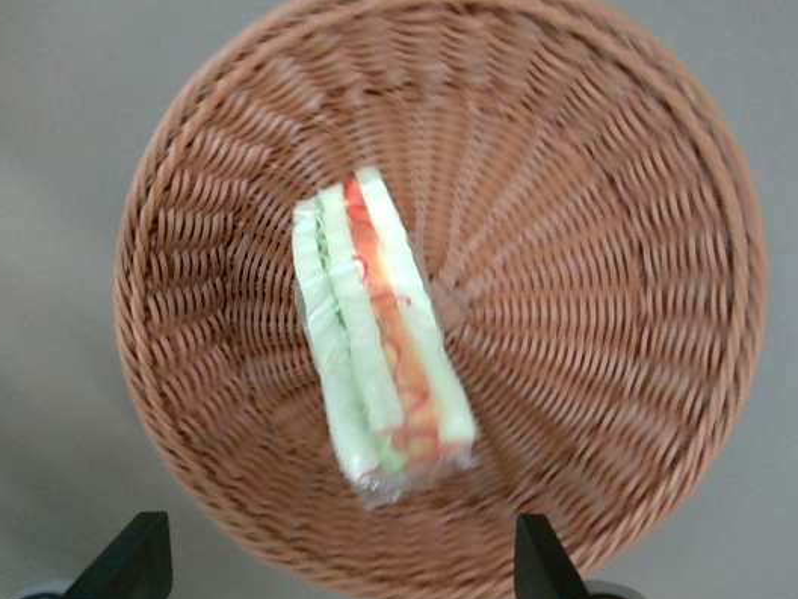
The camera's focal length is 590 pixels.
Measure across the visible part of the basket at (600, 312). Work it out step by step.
Real size ≈ 28.8 cm
Edge pixels: (190, 492), (692, 78)
Size in pixels = √((692 - 190)² + (492 - 78)²) = 651 px
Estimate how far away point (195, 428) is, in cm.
29.0
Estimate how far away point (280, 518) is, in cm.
29.9
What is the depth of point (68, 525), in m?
0.360
